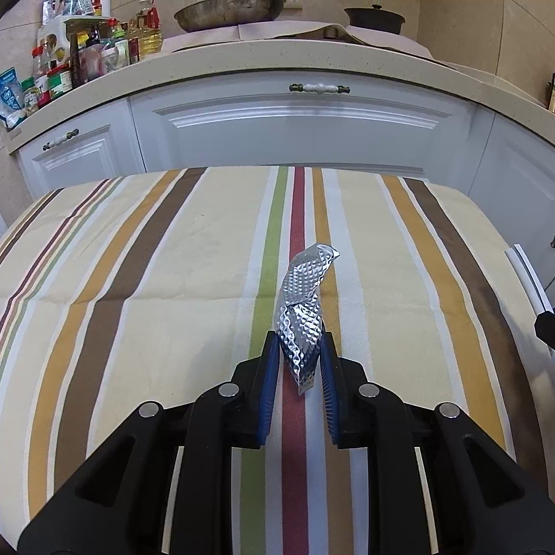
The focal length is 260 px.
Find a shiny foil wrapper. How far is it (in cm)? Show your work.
Location: (298, 309)
Opposite edges: (275, 312), (322, 321)
Apparent span = sqrt((322 - 275)^2 + (321 - 312)^2) = 48 px
Physical span ≈ 2.3 cm
Depth = focal length * physical span / apparent span = 260 * 2.3 / 48 = 12.5 cm
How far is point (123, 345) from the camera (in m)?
0.140
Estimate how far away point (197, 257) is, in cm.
19.6
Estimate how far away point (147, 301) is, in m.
0.163
